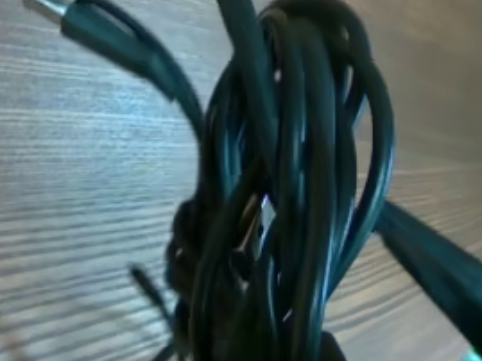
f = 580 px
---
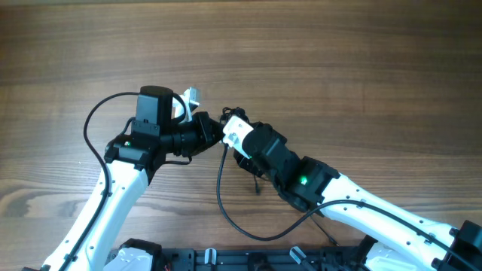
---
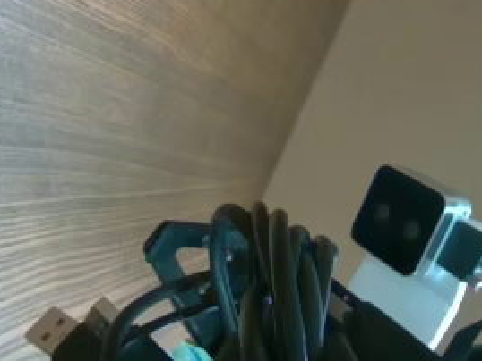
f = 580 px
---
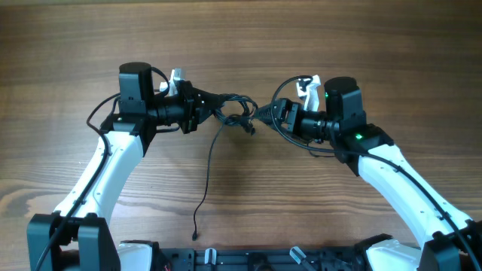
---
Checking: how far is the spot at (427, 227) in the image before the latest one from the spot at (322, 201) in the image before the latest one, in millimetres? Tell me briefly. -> Roughly 692 mm in a straight line.
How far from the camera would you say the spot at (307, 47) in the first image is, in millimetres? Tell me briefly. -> Estimated at 104 mm.
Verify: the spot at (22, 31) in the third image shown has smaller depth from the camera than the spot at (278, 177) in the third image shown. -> Yes
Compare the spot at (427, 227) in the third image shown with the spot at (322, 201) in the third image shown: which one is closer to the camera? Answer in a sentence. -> The spot at (427, 227) in the third image shown is nearer.
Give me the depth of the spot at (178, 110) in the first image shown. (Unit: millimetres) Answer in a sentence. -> It's roughly 302 mm from the lens.
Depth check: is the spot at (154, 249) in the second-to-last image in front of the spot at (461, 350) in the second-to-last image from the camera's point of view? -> Yes
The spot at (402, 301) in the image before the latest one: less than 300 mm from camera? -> Yes
